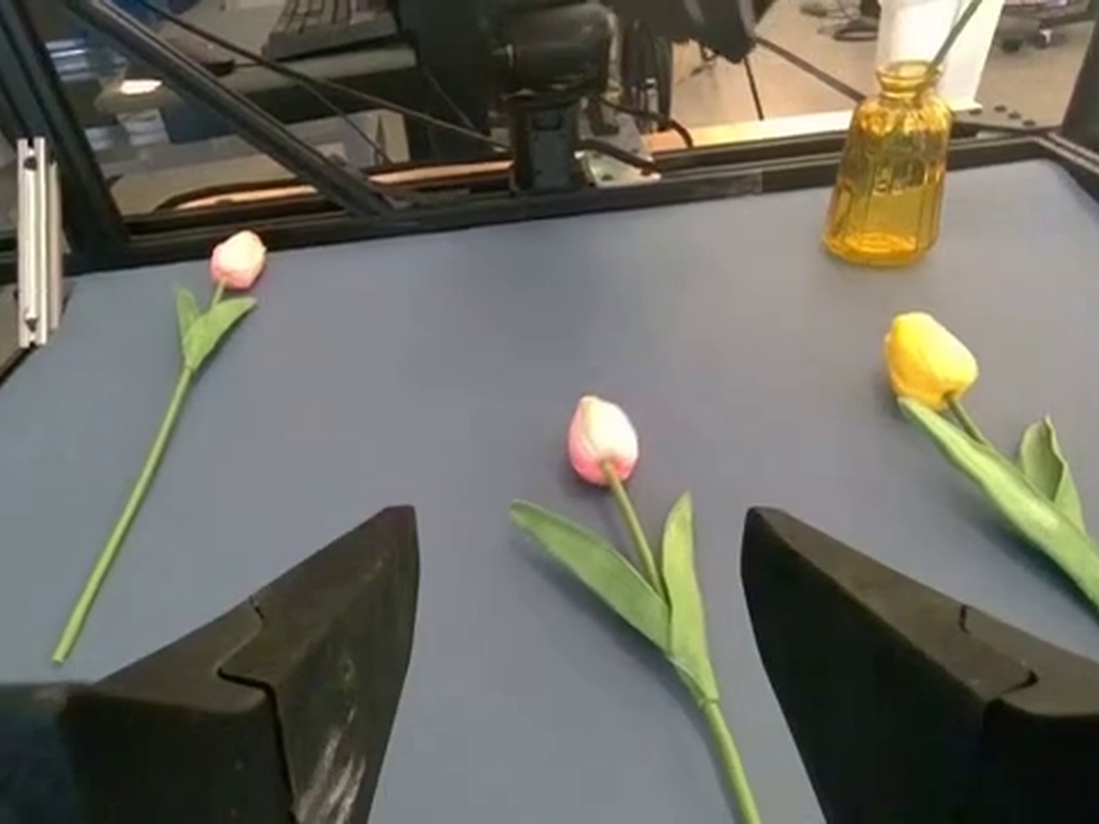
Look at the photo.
For the yellow tulip, the width is 4 centimeters.
Of the yellow tulip and the leaf at (584, 552), the lower depth value goes to the leaf.
From the viewpoint of this photo, the green tulip stem at (610, 472) is 32 centimeters away.
